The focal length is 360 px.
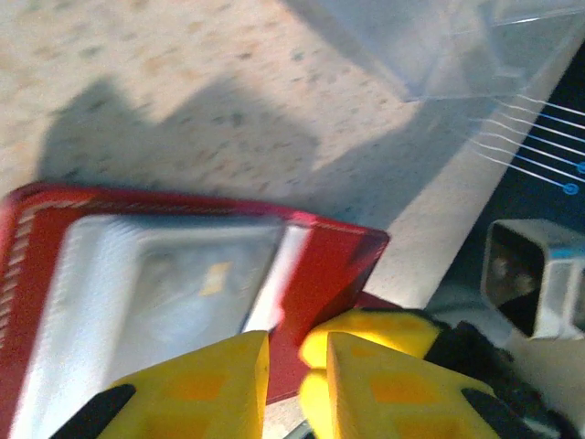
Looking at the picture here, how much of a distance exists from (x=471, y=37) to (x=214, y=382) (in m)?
0.21

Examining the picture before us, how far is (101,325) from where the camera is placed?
0.08 metres

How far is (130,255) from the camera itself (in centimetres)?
7.9

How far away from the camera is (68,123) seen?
0.220 feet

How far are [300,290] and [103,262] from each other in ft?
0.29

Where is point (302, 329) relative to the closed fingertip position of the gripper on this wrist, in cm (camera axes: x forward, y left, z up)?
(7.4, -0.3, -1.8)

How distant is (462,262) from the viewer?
0.64 metres

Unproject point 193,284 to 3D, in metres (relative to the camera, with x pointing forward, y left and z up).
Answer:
(0.097, 0.027, -0.018)

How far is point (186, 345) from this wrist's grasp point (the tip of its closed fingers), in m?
0.04

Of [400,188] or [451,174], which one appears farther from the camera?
[451,174]

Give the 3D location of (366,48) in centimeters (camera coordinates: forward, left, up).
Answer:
(12.6, -2.6, 6.1)

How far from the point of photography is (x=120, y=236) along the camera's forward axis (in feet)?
0.25

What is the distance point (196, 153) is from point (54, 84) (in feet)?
0.12

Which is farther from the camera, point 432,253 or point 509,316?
point 432,253

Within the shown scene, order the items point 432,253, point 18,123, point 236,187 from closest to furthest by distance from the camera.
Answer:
point 18,123 < point 236,187 < point 432,253

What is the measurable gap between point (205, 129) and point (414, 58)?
0.11 meters

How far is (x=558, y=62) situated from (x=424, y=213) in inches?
13.08

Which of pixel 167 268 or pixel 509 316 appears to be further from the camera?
pixel 509 316

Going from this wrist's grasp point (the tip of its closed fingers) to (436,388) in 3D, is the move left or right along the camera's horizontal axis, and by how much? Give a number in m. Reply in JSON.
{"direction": "right", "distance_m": 0.024}

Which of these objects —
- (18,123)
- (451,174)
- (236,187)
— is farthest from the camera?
(451,174)

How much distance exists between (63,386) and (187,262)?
40mm

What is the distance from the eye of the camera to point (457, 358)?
0.17m

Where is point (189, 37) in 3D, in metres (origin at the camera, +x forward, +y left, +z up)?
(0.077, 0.022, 0.039)

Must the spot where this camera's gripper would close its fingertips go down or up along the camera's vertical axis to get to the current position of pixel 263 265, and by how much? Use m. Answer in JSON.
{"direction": "up", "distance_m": 0.018}

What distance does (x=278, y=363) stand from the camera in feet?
0.55

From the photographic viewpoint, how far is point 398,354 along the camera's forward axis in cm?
7.5

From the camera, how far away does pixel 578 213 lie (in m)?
0.56
